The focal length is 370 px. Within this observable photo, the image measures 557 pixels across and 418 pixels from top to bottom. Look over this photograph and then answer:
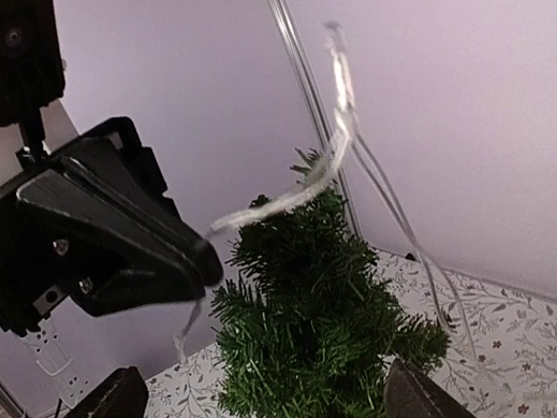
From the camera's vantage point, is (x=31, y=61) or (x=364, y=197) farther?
(x=364, y=197)

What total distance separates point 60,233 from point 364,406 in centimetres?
27.7

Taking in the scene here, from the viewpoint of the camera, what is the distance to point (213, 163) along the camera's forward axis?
82.8cm

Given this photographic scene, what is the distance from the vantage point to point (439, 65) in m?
0.58

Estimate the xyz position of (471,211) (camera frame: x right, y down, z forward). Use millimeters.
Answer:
(391, 6, 671)

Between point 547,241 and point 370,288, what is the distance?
0.48 metres

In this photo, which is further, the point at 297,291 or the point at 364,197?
the point at 364,197

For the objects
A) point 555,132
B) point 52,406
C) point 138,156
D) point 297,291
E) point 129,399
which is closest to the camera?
point 129,399

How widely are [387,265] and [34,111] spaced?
2.835ft

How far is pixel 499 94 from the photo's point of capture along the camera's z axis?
509mm

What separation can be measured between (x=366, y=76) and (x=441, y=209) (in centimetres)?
32.8

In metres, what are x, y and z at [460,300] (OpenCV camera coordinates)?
(0.368, 0.183, 0.660)

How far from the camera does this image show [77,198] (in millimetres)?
112

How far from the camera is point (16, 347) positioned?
638 mm

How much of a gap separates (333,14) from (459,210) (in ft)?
1.64

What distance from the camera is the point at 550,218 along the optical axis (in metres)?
0.52

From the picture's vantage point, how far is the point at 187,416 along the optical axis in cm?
61.0

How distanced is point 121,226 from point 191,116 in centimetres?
72.9

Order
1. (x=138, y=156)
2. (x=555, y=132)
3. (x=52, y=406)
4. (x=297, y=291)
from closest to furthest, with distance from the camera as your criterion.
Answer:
1. (x=138, y=156)
2. (x=297, y=291)
3. (x=555, y=132)
4. (x=52, y=406)

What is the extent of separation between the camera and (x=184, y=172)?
797 mm

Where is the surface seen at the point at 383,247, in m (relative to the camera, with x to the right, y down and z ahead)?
(0.289, 0.106, 0.975)

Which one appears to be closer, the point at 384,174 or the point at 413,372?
the point at 413,372

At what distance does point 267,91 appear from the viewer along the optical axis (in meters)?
0.87
